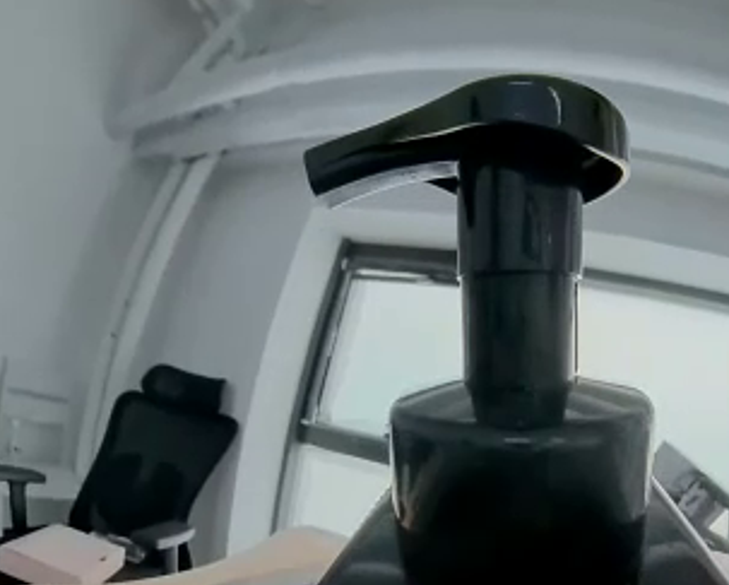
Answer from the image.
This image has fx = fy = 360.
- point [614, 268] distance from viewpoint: 1.2 metres
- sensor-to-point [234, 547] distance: 1.2 metres
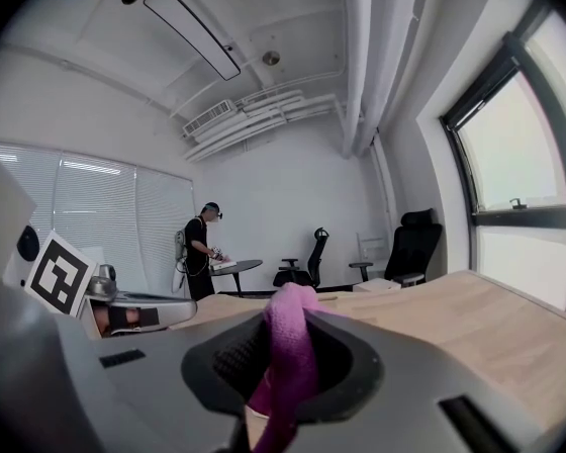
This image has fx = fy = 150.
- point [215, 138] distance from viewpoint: 2.2 metres
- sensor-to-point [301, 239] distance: 2.2 metres
